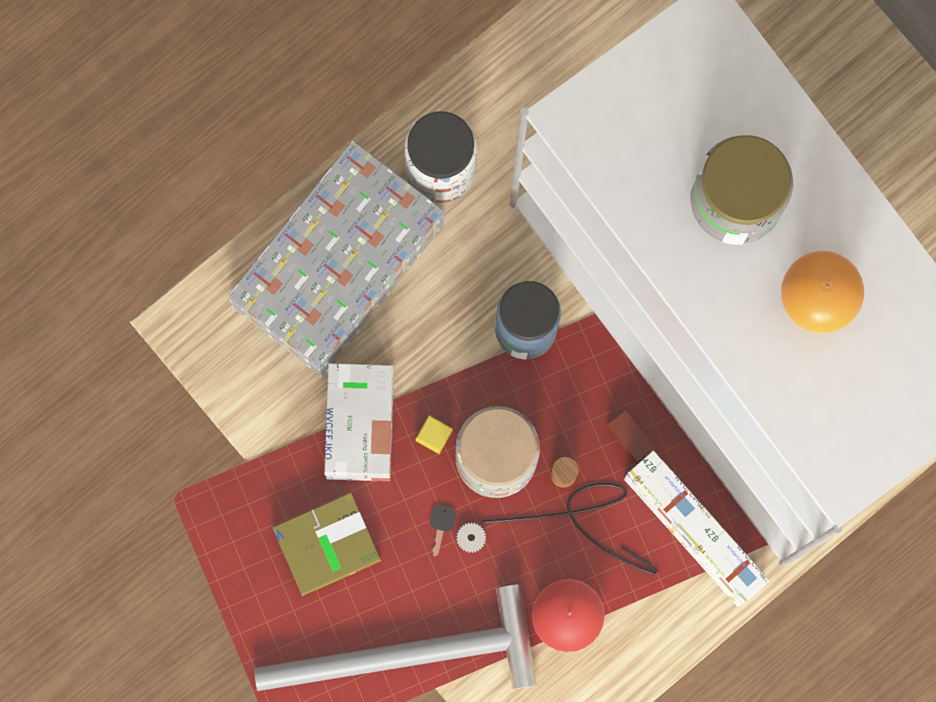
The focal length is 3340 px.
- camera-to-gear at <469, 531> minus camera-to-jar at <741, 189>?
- ~0.57 metres
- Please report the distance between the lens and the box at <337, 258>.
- ~3.59 metres
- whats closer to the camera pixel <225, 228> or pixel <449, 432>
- pixel <449, 432>
